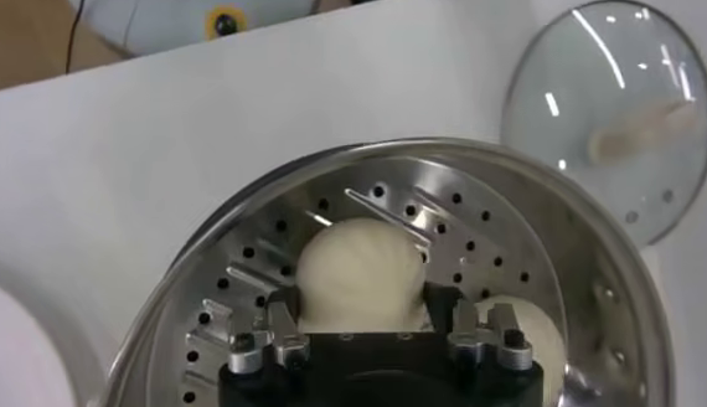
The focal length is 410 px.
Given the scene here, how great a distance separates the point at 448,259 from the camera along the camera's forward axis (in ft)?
0.91

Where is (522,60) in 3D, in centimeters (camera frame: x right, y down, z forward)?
(18.6, -15.7, 44.9)

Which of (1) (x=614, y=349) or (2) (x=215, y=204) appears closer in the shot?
(1) (x=614, y=349)

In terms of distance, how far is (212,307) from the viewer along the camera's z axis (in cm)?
23.9

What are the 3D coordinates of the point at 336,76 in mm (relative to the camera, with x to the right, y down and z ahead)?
(-16, -124, 397)

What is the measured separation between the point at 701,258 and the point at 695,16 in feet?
0.98

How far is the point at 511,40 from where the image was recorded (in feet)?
1.46

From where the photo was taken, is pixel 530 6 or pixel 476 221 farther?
pixel 530 6

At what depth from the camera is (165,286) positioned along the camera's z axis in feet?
0.55

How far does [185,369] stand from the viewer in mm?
239

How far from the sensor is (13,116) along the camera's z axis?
330 millimetres

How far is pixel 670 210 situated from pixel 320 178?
19.01 inches

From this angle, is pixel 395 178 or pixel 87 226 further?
pixel 87 226

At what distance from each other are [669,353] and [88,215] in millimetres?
429

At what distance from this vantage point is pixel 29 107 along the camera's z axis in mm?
332

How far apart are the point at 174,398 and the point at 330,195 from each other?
152 millimetres

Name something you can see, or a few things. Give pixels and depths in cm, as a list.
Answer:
- perforated tray (443,231): 27.5 cm

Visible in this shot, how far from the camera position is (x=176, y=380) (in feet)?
0.78
